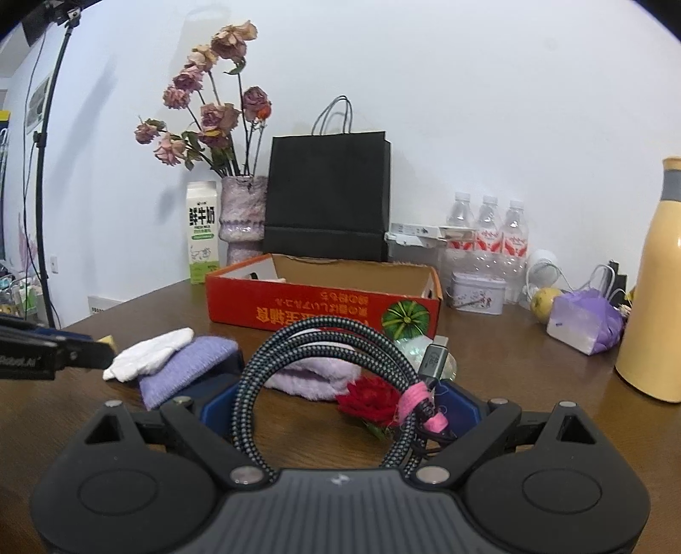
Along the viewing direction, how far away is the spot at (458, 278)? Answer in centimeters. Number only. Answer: 55.8
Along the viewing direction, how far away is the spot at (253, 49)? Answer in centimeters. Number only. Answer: 63.6
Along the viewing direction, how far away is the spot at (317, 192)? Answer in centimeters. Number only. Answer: 60.6
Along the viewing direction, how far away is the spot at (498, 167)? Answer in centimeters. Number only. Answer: 59.2
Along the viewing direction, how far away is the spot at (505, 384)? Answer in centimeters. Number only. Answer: 31.3
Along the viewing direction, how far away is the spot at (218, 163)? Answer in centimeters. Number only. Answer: 62.8
